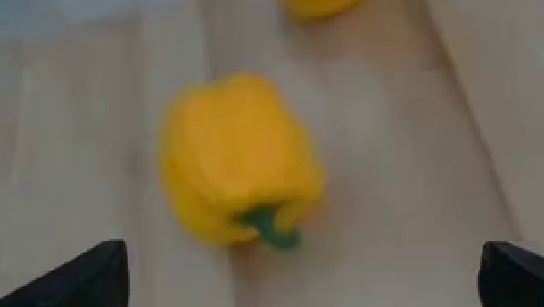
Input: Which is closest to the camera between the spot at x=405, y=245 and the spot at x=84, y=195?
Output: The spot at x=405, y=245.
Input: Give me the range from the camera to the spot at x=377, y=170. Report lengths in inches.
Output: 11.8 in.
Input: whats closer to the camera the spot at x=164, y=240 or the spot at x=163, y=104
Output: The spot at x=164, y=240.
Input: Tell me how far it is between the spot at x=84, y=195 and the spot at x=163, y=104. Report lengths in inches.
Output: 2.9 in.
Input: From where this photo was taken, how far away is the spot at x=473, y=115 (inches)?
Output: 11.8 in.
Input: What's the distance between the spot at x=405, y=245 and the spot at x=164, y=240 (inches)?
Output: 5.0 in.
